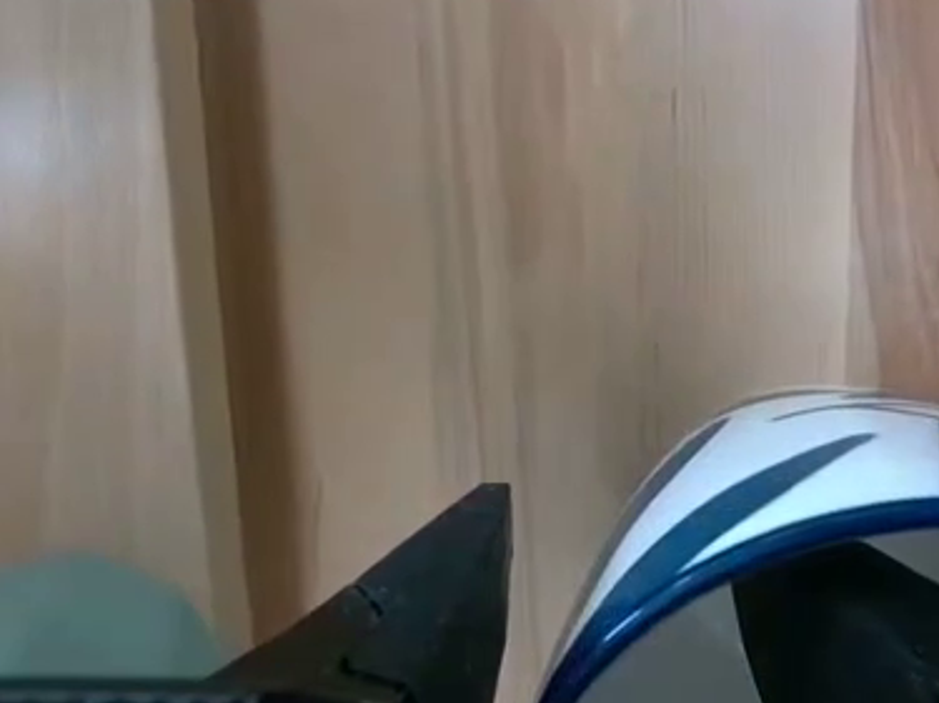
how far the blue-and-white striped mug at x=880, y=499 from gripper fingers
In cm, please. No need to be exact. Return JSON.
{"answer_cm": 4}
